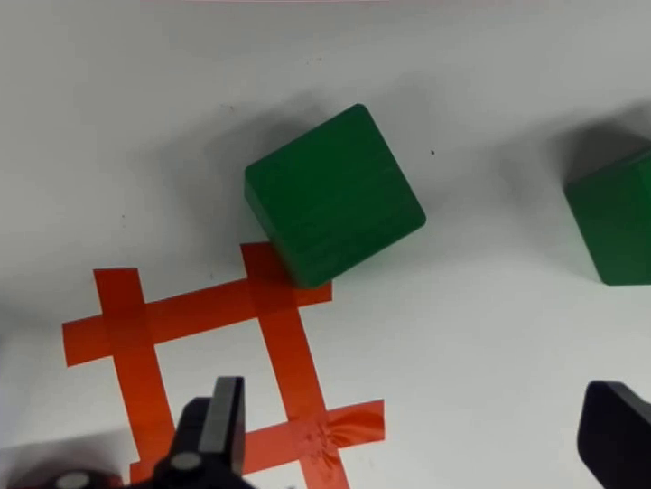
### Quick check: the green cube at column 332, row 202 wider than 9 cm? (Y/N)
N

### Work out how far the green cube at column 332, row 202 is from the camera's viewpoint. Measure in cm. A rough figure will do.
22

